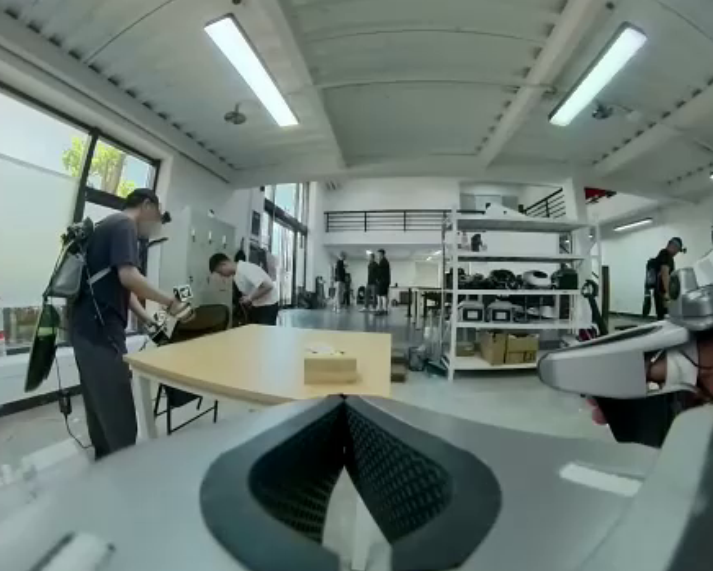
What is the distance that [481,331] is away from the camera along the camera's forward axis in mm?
2878

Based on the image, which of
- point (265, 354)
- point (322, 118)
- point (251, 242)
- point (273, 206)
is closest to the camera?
point (265, 354)

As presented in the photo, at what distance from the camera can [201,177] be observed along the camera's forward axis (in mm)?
2815

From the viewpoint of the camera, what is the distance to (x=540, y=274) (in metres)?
2.547

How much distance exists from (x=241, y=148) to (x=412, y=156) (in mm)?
2281

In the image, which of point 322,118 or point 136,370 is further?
point 322,118

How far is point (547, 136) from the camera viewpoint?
2.257 metres

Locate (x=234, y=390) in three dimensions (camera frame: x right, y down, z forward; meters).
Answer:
(-0.342, 0.301, 0.627)

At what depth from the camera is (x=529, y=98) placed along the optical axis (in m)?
1.576

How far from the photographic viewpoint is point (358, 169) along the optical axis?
3116 mm

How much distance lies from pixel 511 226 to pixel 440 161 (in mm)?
1238

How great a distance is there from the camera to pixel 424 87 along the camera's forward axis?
5.958 feet

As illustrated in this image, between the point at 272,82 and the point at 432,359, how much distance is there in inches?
129.45

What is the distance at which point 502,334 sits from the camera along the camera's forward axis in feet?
8.139

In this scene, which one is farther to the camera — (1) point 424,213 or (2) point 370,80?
(1) point 424,213

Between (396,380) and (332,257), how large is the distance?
351.5 centimetres

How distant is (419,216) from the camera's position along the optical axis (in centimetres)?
496.5

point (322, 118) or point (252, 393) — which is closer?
point (252, 393)

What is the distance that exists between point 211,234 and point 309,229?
261.6cm

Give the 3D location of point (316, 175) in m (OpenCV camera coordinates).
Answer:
(-0.546, -1.522, 3.207)

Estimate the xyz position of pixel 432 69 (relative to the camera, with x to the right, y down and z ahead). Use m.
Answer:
(0.646, -1.757, 1.584)

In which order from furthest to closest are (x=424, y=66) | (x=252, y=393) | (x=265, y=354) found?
(x=424, y=66) > (x=265, y=354) > (x=252, y=393)

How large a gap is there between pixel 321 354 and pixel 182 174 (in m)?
3.111
